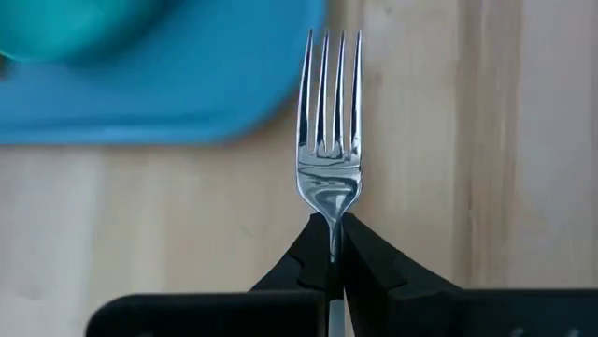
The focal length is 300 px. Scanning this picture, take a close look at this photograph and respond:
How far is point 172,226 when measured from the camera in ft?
0.615

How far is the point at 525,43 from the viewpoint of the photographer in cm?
12.6

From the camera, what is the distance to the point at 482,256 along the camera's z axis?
125mm

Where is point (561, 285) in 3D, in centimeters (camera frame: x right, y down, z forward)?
(10.0, 4.3, 11.5)

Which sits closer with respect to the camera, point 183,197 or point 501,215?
point 501,215

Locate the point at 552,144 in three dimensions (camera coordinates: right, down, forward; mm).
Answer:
(101, -11, 120)

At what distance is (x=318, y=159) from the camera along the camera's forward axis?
0.116 meters

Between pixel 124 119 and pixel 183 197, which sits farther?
pixel 124 119

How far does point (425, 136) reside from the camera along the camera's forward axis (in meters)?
0.138

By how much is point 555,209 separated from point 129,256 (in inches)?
9.13

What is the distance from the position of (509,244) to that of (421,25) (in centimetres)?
10.5

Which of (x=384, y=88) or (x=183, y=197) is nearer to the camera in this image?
(x=384, y=88)

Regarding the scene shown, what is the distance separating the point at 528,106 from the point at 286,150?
11.0cm

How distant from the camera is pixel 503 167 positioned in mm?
126

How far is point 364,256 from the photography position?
0.073 meters

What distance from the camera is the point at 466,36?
13.5 cm

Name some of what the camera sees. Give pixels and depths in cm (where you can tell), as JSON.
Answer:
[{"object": "metal fork", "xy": [330, 179], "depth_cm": 11.1}, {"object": "tines", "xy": [322, 112]}]

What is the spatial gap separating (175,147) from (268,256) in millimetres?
92
